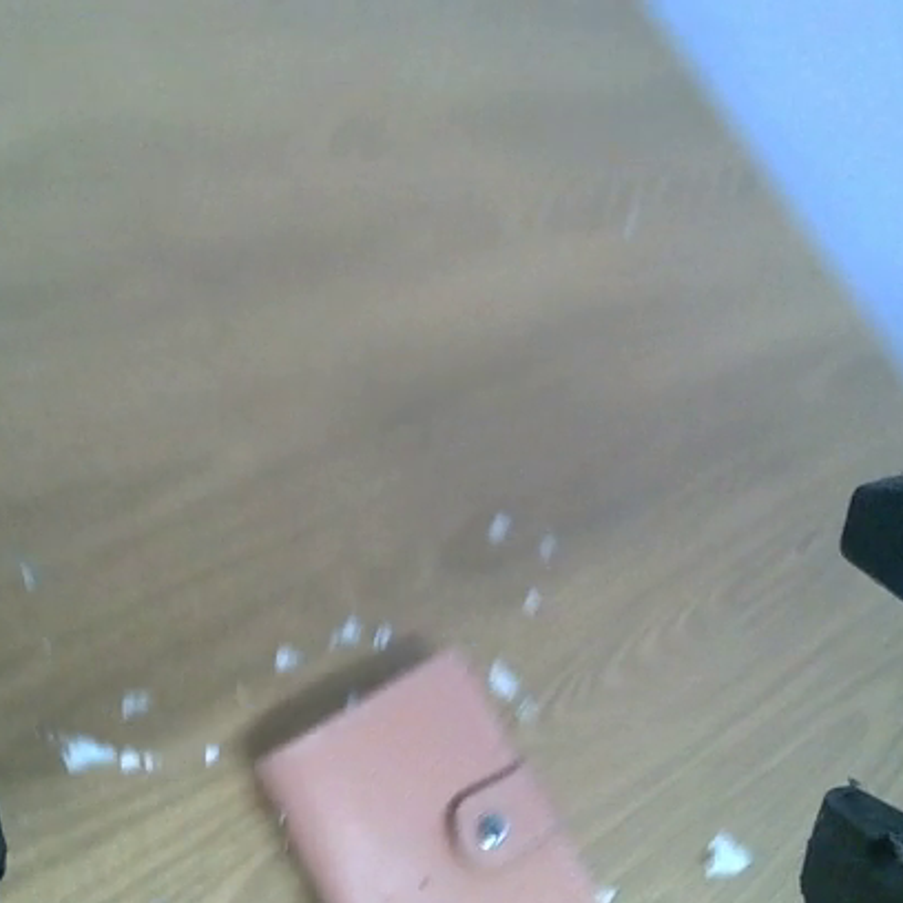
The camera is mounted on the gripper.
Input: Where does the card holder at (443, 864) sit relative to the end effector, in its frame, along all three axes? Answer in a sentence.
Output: It needs 1.4 cm right, 12.0 cm down and 11.4 cm forward.
